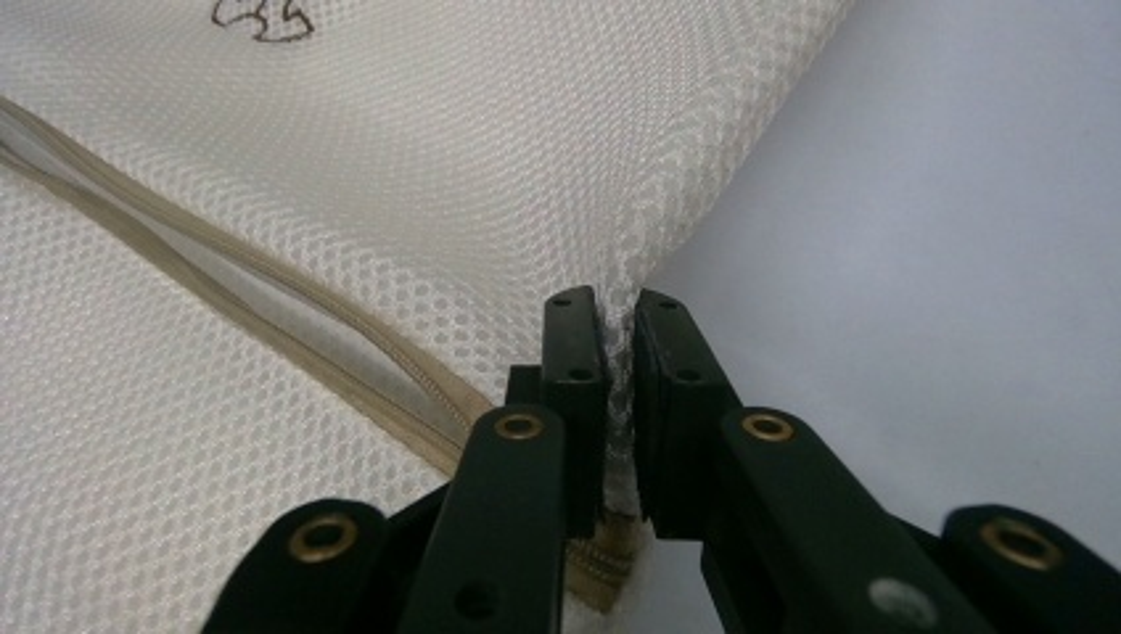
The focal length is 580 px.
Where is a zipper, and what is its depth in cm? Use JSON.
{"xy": [125, 207], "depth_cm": 16.6}
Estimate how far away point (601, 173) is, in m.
0.159
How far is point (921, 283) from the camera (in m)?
0.137
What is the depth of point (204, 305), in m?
0.146
